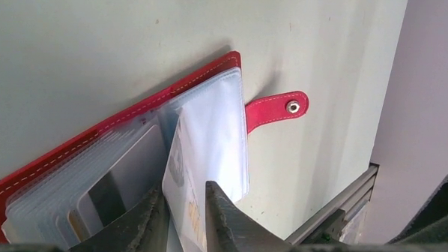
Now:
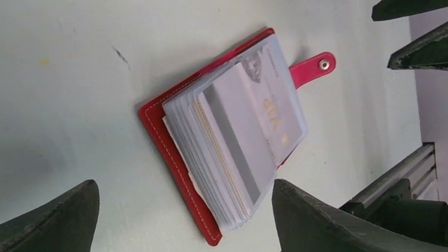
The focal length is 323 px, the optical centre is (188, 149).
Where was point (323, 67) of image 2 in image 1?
[291, 109]
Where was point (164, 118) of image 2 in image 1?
[4, 226]
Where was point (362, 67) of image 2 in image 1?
[337, 93]
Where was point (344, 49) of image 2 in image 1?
[321, 71]
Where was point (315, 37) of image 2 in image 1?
[292, 60]
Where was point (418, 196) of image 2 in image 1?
[348, 223]
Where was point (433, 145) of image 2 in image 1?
[377, 167]
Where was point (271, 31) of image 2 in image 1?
[235, 58]
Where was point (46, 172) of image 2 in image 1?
out of view
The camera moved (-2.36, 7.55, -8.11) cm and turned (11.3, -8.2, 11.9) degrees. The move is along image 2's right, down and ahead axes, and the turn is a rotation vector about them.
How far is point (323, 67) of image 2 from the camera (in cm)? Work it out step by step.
Same point in image 1: (291, 109)
Lens distortion: small
Corrected for the turn = (291, 109) rotated by (-11.3, 8.2, -11.9) degrees = (338, 146)
Shift in y = 146 - 67 = 79 px
Pixels from centre = 146 - 149 = -3 px
Depth = (focal length * move down - pixels from centre * move ahead) / shift = (323 * 7.55 - (-3) * (-8.11)) / 79 = (2438.65 - 24.33) / 79 = 2414.32 / 79 = 30.6 cm
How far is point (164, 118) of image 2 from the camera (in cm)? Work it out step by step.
Same point in image 1: (4, 226)
Lens distortion: small
Corrected for the turn = (4, 226) rotated by (-11.3, 8.2, -11.9) degrees = (75, 323)
Shift in y = 323 - 118 = 205 px
Pixels from centre = 323 - 149 = 174 px
Depth = (focal length * move down - pixels from centre * move ahead) / shift = (323 * 7.55 - 174 * (-8.11)) / 205 = (2438.65 - (-1411.14)) / 205 = 3849.79 / 205 = 18.8 cm
